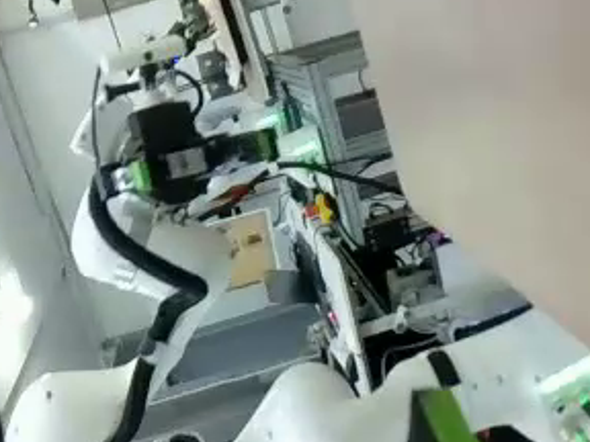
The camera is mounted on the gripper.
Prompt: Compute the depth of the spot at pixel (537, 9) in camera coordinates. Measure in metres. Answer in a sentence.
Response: In this image, the depth of the spot at pixel (537, 9) is roughly 0.465m.

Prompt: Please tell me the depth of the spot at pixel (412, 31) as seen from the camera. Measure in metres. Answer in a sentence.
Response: The spot at pixel (412, 31) has a depth from the camera of 0.735m.

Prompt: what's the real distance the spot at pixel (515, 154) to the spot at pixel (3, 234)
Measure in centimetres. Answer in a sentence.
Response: The straight-line distance between the spot at pixel (515, 154) and the spot at pixel (3, 234) is 423.7cm.

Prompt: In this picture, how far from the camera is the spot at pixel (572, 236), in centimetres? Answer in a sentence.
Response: In this image, the depth of the spot at pixel (572, 236) is roughly 52.7cm.

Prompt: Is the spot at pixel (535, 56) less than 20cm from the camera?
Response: no

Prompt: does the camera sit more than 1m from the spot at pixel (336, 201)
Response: yes

